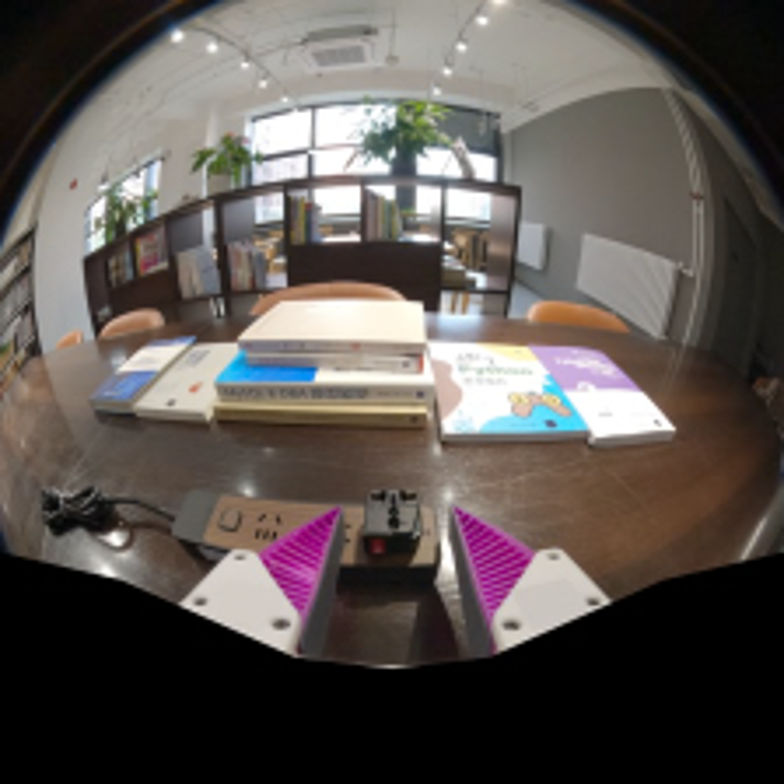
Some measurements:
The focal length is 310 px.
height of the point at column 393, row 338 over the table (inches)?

3.6

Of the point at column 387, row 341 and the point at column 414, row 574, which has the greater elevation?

point at column 387, row 341

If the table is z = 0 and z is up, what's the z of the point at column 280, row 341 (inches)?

3.4

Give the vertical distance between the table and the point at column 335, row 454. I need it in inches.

0.0

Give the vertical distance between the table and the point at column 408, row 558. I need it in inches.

1.3

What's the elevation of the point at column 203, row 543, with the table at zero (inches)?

1.2

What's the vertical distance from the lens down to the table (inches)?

9.1

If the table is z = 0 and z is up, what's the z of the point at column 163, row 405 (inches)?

0.7

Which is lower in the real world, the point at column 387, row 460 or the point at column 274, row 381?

point at column 387, row 460

